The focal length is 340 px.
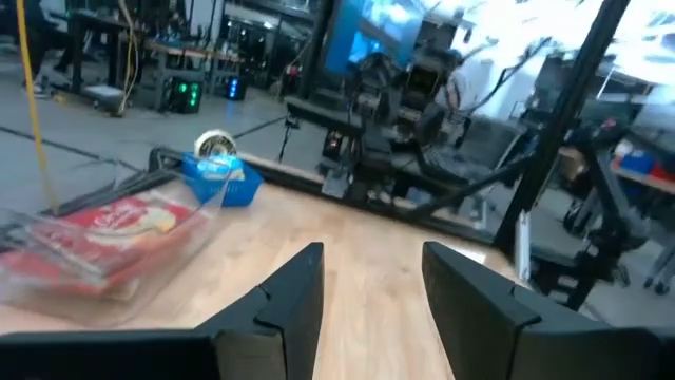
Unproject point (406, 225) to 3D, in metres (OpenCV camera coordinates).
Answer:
(0.149, 0.072, 0.769)

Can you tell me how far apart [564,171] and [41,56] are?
6.84 meters

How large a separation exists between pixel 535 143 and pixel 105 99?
4194mm

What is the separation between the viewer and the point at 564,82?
0.69 metres

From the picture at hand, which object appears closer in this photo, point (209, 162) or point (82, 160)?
point (209, 162)

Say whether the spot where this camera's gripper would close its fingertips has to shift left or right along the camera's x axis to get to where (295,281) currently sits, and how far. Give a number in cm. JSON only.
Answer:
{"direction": "left", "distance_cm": 2.0}

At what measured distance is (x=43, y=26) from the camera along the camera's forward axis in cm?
345.5

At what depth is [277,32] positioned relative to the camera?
515.8cm

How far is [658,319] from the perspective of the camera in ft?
8.75

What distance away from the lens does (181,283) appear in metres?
0.40

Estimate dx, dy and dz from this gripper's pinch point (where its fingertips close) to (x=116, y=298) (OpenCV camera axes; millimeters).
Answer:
(-230, 84, 223)

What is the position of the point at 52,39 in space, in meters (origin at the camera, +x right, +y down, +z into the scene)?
(-3.022, -1.612, 3.549)

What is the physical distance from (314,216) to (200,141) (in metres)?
0.26

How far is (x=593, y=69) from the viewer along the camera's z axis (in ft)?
2.16

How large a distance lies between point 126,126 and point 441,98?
3762 millimetres

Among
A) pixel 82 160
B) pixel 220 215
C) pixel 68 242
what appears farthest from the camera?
pixel 82 160

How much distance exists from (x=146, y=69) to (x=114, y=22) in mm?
555

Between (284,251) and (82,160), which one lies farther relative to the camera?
(82,160)

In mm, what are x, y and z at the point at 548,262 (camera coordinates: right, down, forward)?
(478, 158, 776)

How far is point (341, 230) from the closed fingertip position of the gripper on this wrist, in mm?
542

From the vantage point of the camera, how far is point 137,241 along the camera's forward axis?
377 millimetres

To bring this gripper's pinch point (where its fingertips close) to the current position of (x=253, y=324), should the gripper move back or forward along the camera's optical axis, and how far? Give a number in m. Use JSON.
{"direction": "back", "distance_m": 0.051}

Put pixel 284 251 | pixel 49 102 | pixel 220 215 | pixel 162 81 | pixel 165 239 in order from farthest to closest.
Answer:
pixel 162 81 > pixel 49 102 > pixel 220 215 > pixel 284 251 > pixel 165 239

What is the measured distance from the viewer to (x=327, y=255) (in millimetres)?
550

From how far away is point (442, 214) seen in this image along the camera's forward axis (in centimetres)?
86.4

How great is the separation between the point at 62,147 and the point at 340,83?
8.214 ft
